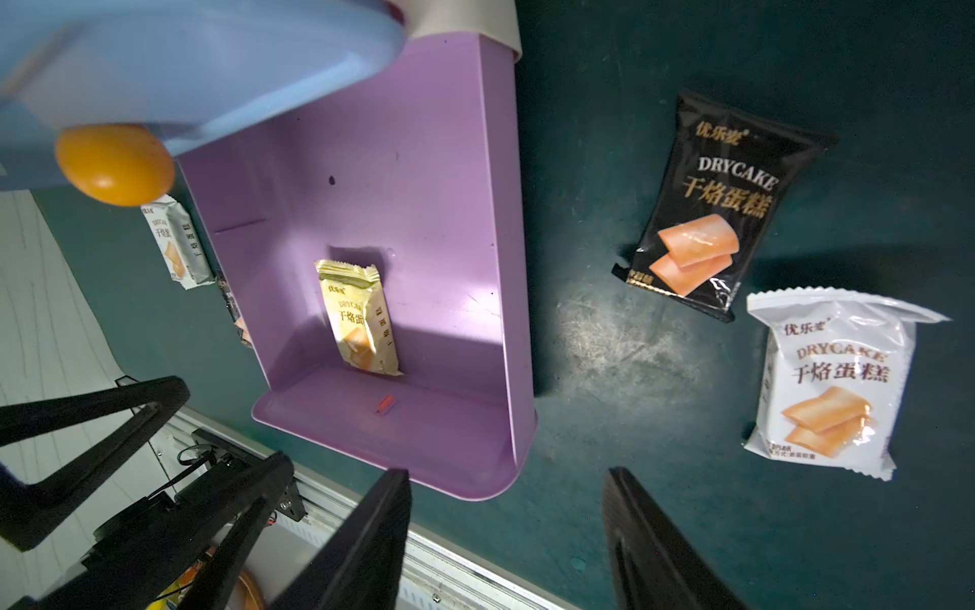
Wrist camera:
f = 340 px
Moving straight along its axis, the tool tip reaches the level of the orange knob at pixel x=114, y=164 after 4 centimetres.
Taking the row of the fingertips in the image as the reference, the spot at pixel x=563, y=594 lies below it.
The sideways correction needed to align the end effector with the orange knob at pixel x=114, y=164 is 11 centimetres left.
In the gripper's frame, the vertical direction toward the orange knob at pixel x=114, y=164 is up.
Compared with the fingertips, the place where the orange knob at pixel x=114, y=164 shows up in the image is higher.
